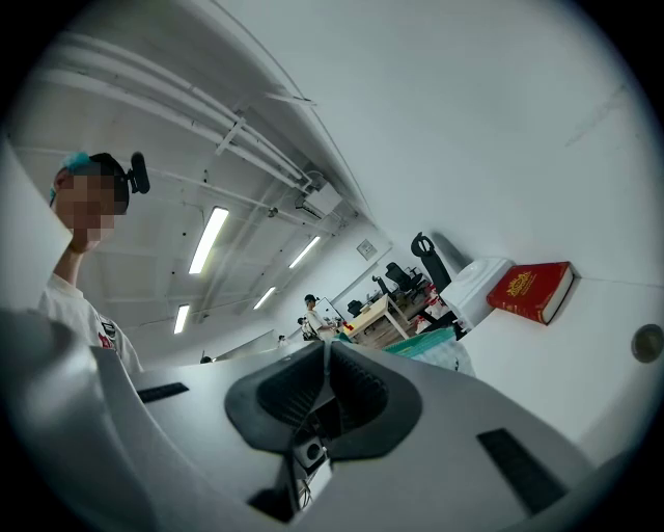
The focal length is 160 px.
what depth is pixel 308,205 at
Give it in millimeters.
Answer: Roughly 2879 mm
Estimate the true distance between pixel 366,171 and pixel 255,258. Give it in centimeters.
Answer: Roughly 374.3 cm
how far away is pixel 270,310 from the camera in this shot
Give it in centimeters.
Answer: Roughly 609.8 cm
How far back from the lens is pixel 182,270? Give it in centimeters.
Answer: Roughly 261.4 cm
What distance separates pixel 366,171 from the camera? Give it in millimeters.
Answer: Roughly 1212 mm
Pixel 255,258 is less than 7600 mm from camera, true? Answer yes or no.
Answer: Yes
